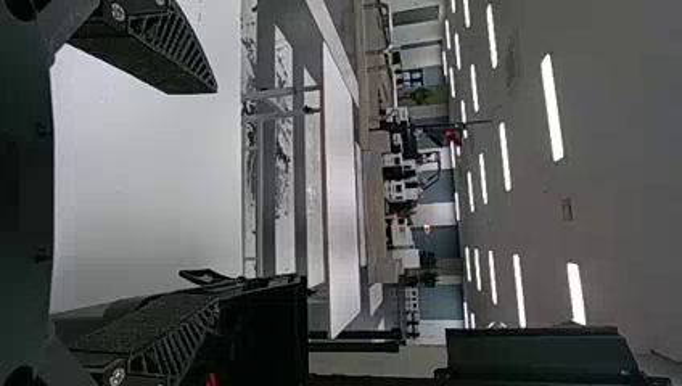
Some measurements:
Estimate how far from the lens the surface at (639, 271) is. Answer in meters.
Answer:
About 2.71 meters.
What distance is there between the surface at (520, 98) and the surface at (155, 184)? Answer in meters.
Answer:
Roughly 5.92 meters.
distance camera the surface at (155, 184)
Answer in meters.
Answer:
Roughly 0.47 meters from the viewpoint.
